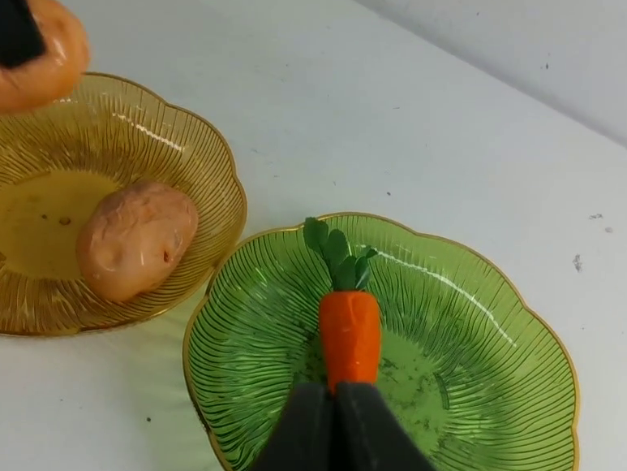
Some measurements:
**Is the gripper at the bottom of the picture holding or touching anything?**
Its tips overlap the carrot; contact is unclear

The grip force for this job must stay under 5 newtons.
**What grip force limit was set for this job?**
The grip force must stay under 5 newtons.

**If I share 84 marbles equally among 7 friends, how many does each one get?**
Each friend gets 12 marbles.

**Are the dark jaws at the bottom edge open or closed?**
They look closed or nearly closed

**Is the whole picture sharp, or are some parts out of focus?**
Mostly clear, with blur at the top left and bottom

**Nearer to camera: point (332,100), or point (144,236)?**
point (144,236)

